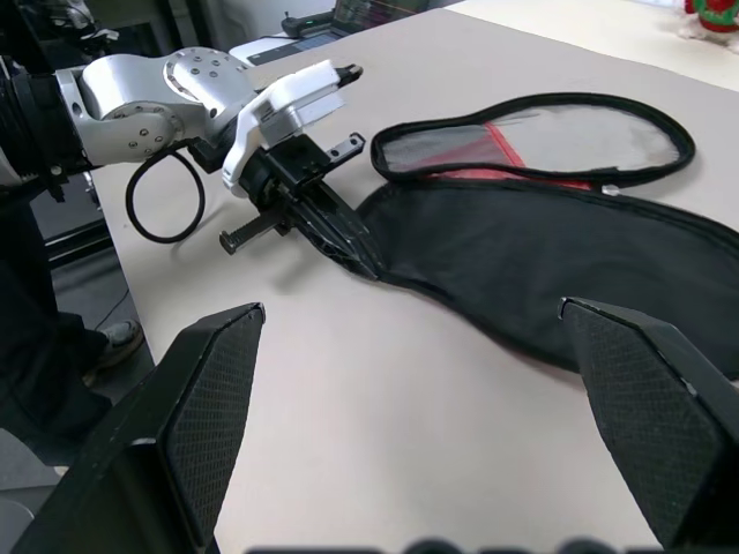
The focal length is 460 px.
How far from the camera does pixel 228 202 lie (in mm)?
393

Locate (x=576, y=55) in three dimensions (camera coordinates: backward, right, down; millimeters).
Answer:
(-518, 243, -252)

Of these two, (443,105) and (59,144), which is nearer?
(59,144)

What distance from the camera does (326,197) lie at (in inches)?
12.29

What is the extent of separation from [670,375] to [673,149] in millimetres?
388

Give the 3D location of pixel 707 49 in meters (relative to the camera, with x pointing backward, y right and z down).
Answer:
(-0.500, 0.379, -0.251)

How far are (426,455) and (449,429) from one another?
0.018 metres

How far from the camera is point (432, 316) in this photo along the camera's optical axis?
288 mm

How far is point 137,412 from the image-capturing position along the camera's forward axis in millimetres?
62

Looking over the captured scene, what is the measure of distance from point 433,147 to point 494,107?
0.081 metres

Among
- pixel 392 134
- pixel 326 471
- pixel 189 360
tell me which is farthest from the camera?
pixel 392 134

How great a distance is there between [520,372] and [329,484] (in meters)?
0.119

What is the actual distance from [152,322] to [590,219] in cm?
31.5

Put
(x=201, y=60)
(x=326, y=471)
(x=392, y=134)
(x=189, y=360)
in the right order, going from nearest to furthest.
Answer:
1. (x=189, y=360)
2. (x=326, y=471)
3. (x=201, y=60)
4. (x=392, y=134)

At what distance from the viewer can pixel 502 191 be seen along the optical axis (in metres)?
0.356

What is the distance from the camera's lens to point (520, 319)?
27.1 centimetres

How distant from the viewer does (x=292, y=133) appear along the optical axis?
0.270 metres

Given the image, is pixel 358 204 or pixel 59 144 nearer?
pixel 59 144

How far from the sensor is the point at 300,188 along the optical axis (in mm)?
297

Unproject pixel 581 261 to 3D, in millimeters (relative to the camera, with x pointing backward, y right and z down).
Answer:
(-297, 142, -9)

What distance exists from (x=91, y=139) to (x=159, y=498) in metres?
0.285

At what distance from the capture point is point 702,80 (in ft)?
1.476

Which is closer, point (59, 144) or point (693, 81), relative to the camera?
point (59, 144)
